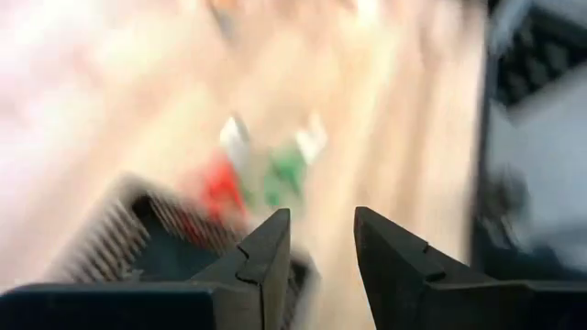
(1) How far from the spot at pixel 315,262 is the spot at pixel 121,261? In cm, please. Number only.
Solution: 16.4
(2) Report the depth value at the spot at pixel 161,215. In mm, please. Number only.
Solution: 241
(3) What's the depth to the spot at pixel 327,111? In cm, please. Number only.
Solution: 35.6
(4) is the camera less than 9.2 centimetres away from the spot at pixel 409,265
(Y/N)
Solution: Y.
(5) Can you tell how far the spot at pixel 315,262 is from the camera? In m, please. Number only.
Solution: 0.280
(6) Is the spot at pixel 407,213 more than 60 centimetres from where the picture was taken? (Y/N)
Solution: N.
